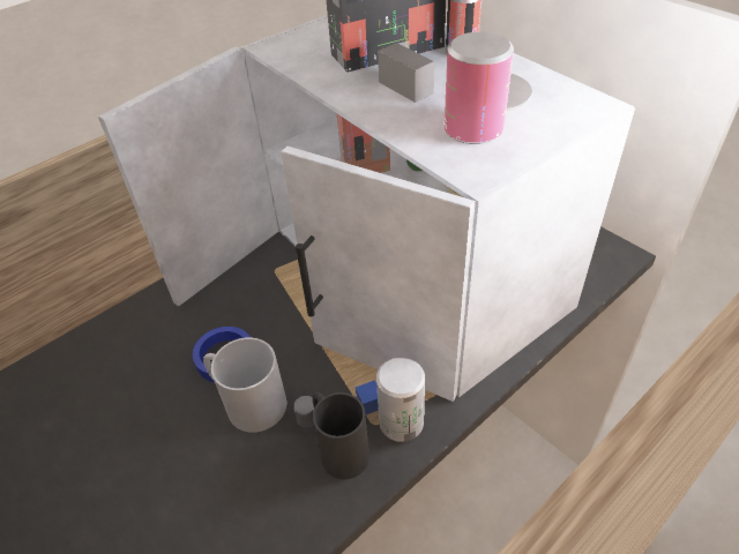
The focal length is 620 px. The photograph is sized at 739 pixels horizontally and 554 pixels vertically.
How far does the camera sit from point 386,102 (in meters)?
0.836

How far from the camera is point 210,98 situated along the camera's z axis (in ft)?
3.163

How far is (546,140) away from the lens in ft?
2.484

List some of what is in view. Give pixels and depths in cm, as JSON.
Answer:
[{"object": "block", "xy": [367, 396], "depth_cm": 92.6}, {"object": "cylinder", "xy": [304, 411], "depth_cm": 90.7}, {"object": "can", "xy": [401, 398], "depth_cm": 82.2}]

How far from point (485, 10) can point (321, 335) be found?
72.2 cm

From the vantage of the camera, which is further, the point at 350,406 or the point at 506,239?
the point at 350,406

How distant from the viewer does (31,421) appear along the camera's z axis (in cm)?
96.1

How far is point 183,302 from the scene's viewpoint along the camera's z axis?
1116 millimetres

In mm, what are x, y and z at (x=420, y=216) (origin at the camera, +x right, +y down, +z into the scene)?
(59, -70, 721)

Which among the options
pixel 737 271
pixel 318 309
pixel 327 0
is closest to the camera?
pixel 327 0

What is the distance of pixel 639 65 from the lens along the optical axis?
104.4cm

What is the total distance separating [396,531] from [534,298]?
103.6 centimetres

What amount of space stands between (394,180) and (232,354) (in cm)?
38.6

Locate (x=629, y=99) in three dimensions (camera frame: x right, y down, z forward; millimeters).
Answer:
(455, -310, 1089)

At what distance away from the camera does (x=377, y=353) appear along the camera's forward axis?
0.965 meters

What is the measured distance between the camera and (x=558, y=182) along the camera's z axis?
77.5 centimetres

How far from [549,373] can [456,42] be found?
3.867 feet

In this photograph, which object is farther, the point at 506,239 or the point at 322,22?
the point at 322,22
